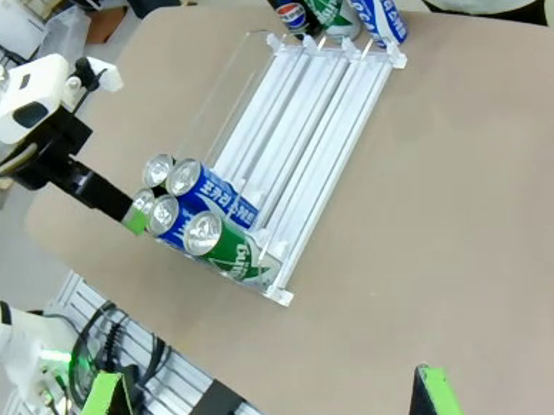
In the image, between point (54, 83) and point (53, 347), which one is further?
point (53, 347)

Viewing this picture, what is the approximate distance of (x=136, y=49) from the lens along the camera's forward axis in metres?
1.118

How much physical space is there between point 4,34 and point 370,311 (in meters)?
4.140

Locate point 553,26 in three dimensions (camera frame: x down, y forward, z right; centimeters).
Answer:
(-64.7, 158.8, 97.4)

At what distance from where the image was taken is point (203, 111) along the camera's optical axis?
880 millimetres

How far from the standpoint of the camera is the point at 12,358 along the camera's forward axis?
0.894 meters

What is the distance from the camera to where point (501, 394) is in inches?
18.21

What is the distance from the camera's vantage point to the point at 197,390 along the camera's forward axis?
82.5 cm

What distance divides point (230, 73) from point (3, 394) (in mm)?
2361

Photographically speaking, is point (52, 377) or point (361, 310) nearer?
point (361, 310)

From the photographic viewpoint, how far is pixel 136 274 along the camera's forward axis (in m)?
0.800

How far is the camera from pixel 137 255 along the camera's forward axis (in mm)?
816

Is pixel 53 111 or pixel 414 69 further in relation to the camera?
pixel 414 69

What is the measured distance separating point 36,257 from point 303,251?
7.989 feet

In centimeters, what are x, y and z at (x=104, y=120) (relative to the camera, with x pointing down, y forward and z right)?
(-18.5, 105.4, -36.4)

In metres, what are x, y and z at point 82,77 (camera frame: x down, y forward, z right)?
(-0.133, 0.496, -0.199)

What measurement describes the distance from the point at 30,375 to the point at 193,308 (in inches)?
18.60

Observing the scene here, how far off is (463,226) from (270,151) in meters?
0.306

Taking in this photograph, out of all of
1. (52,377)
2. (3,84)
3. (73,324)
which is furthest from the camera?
(73,324)

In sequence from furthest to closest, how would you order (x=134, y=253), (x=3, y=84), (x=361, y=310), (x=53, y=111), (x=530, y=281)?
(x=134, y=253) → (x=361, y=310) → (x=530, y=281) → (x=53, y=111) → (x=3, y=84)

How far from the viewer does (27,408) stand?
1005mm

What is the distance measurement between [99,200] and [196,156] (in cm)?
36.4

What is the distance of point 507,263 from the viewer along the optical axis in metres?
0.516
